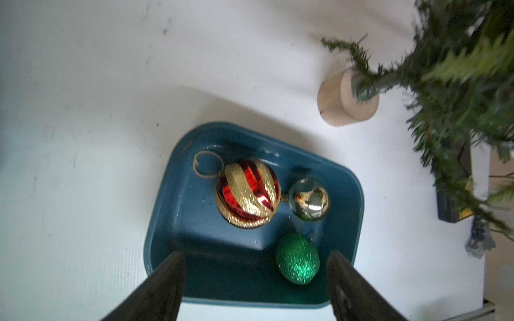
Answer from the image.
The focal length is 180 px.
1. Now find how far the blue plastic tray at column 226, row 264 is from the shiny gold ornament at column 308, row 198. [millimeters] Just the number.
133
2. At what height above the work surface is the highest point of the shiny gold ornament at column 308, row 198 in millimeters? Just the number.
47
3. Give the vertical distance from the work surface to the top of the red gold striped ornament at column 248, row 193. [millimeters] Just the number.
73
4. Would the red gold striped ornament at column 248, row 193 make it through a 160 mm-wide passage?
Yes
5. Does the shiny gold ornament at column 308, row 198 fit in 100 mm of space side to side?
Yes
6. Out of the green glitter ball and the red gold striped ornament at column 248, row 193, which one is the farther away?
green glitter ball
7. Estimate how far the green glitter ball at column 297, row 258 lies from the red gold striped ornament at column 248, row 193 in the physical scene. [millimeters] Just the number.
117
